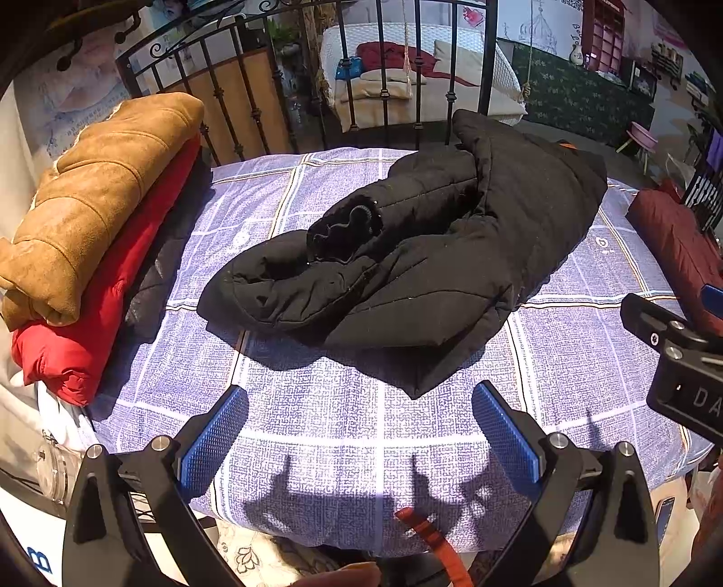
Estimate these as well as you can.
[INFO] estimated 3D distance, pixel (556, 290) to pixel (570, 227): 9.3 cm
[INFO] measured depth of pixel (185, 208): 41.9 cm
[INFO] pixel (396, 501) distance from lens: 19.6 cm
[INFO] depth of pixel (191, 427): 7.4 cm
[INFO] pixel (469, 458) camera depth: 21.3 cm
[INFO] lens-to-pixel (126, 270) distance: 26.1 cm
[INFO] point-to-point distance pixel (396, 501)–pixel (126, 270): 40.3 cm
